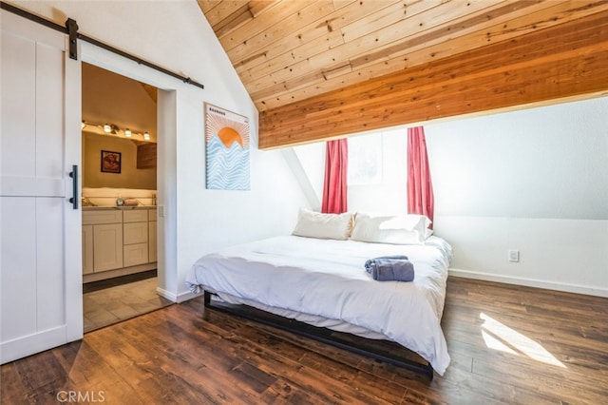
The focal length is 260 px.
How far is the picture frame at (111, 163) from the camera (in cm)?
376.2
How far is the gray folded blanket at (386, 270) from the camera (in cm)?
161.4
